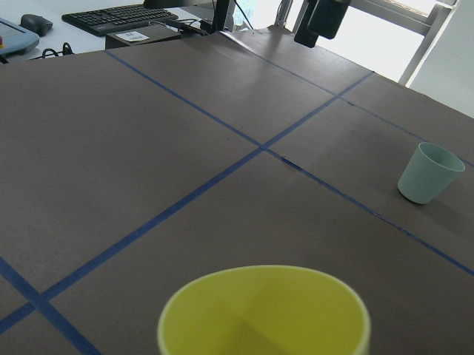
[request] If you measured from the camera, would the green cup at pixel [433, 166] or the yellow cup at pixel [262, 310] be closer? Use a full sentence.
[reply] In the comparison between the green cup at pixel [433, 166] and the yellow cup at pixel [262, 310], the closer to the camera is the yellow cup.
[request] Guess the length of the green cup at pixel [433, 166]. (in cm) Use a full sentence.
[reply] The longest side of the green cup at pixel [433, 166] is approximately 10.2 centimetres.
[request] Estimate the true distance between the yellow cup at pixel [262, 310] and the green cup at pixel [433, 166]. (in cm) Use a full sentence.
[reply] The segment joining the yellow cup at pixel [262, 310] and the green cup at pixel [433, 166] has a length of 48.0 centimetres.
